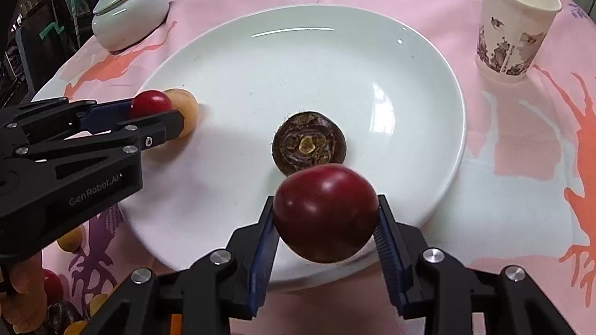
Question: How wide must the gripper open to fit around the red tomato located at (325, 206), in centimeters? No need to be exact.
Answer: About 4 cm across.

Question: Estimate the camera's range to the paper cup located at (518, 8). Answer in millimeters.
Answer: The camera is 153 mm from the paper cup located at (518, 8).

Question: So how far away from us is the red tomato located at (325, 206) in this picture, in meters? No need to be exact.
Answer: 0.09 m, roughly.

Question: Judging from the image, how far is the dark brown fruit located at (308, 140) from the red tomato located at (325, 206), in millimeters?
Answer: Just about 70 mm.

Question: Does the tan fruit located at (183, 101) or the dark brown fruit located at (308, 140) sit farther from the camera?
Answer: The tan fruit is further away.

